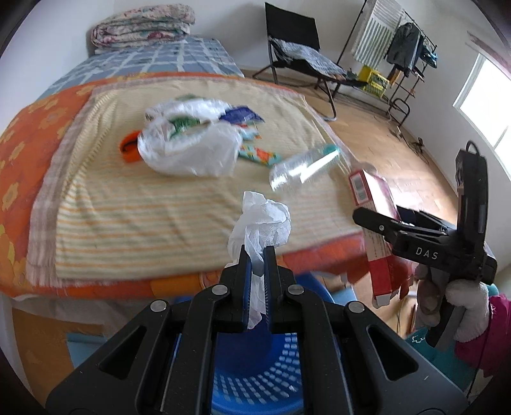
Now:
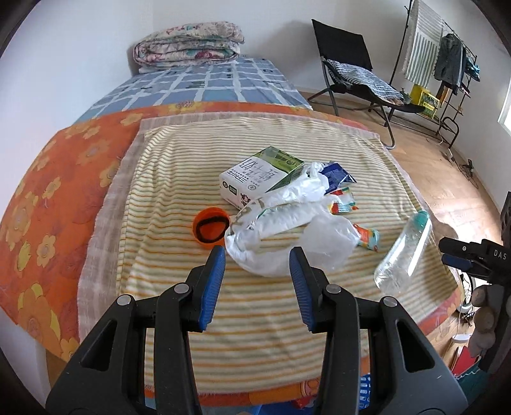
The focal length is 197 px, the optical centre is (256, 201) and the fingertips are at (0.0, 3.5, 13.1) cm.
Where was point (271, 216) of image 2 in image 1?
[180, 139]
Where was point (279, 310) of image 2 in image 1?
[179, 202]
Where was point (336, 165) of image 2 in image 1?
[245, 107]
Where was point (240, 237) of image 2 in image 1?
[149, 144]
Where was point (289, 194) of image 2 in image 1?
[184, 108]
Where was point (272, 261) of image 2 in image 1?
[170, 159]
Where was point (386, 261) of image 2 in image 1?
[278, 167]
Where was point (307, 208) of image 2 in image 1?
[206, 129]
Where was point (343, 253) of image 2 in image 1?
[224, 147]
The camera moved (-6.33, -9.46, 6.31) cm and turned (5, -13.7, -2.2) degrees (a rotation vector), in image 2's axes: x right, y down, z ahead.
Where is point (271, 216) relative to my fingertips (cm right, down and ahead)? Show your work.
Same point in image 1: (180, 139)
Lens distortion: too large to triangulate
Depth ≈ 24.8 cm
Right of the camera = (x - centre x) * depth / focal length = (271 - 256) * 24.8 / 197 = 1.9 cm
Down from the camera = (y - centre y) * depth / focal length = (216 - 201) * 24.8 / 197 = 1.9 cm
From the fingertips = (right, down, depth) - fingertips = (1.9, 1.9, 24.8) - (0.0, 3.5, 13.1) = (1.9, -1.6, 11.7) cm
Between the fingers? no
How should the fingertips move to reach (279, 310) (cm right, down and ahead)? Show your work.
Same point in image 1: (179, 202)
Lens distortion: too large to triangulate
Depth ≈ 18.4 cm
Right of the camera ≈ 2.5 cm
Down from the camera ≈ 11.5 cm
From the fingertips = (right, down, depth) - fingertips = (2.5, 11.5, 18.4) - (0.0, 3.5, 13.1) = (2.5, 8.0, 5.3) cm
Between the fingers? no
